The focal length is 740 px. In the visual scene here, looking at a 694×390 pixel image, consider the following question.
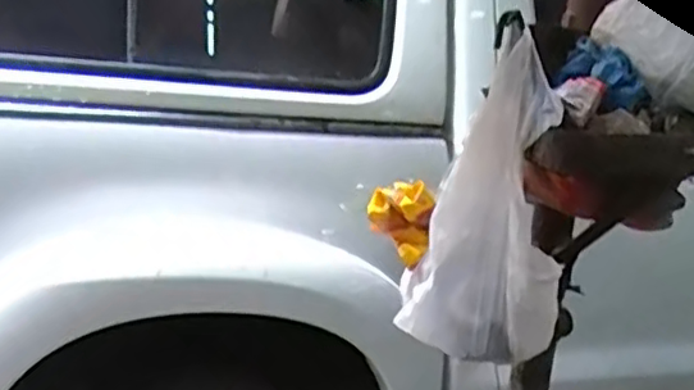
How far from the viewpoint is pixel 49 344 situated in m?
1.362

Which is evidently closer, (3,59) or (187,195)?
(3,59)

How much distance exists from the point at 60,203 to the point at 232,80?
0.550m

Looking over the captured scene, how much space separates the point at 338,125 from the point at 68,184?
622mm

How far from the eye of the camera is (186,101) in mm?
1474

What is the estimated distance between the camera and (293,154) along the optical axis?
5.383 feet

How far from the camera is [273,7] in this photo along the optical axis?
2675 mm

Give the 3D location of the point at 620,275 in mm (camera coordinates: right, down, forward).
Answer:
(779, 228, 2107)

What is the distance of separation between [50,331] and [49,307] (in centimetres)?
5.1

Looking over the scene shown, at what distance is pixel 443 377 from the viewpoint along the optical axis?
1708 mm

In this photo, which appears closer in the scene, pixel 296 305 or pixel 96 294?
pixel 96 294

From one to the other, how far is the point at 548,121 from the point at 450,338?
0.293 metres

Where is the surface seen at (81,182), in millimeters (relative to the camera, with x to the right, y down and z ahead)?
(-593, -27, 1650)

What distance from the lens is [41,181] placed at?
1612mm

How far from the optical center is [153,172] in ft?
5.475

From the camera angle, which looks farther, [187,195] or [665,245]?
[665,245]

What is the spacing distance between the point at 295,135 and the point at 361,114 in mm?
147

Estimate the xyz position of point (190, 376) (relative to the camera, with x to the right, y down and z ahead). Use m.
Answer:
(-0.338, 0.390, 1.593)

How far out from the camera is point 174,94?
56.96 inches

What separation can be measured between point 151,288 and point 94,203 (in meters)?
0.405

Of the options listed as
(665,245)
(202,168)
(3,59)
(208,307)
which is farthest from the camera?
(665,245)

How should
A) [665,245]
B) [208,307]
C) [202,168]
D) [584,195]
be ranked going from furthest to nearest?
[665,245]
[202,168]
[208,307]
[584,195]

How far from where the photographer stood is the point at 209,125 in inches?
61.12
